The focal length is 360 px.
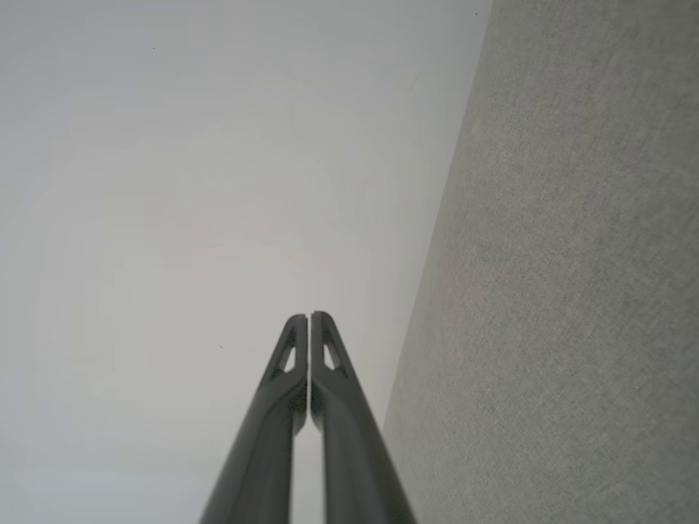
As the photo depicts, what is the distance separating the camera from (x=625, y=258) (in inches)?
6.57

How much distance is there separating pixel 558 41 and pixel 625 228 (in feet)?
0.390

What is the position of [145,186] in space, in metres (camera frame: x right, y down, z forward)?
(-0.294, -0.109, 0.483)

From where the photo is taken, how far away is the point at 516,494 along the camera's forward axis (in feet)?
0.771

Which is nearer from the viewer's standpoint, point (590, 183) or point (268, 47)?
point (590, 183)

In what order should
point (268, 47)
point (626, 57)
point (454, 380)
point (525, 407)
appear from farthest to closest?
point (268, 47) → point (454, 380) → point (525, 407) → point (626, 57)

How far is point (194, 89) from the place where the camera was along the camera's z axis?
0.450 metres

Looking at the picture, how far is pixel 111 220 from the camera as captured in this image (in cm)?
49.2

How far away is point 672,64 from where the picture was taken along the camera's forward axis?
5.78 inches

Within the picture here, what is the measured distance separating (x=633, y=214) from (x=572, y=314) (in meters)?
0.057

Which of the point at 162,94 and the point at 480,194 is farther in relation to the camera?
the point at 162,94

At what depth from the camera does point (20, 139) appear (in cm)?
43.0

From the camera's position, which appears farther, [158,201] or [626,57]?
[158,201]

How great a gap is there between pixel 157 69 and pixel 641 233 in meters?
0.517

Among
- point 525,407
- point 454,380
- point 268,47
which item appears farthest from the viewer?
point 268,47

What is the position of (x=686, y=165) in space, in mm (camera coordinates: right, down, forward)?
(123, -35, 142)

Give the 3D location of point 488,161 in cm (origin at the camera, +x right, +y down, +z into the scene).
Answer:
(10.5, -7.7, 28.9)

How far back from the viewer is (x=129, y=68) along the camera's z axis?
16.79 inches

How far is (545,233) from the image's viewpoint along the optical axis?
0.714 feet

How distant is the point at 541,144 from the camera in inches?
8.88

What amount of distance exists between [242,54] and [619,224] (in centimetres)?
45.1

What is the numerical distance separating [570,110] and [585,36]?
0.119 ft

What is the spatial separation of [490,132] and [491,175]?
35mm
